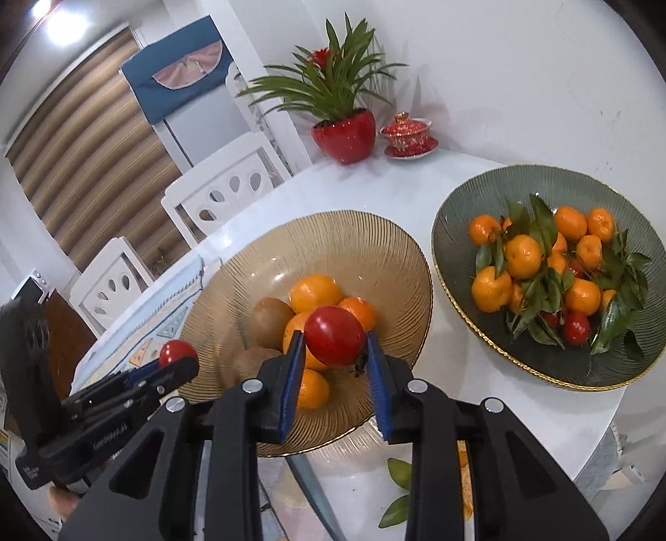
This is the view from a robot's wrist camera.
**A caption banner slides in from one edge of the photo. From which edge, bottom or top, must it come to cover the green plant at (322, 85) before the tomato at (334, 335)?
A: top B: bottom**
A

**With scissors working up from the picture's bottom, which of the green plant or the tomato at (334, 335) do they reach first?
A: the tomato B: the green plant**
A

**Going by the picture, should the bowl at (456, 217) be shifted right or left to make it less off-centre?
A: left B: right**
A

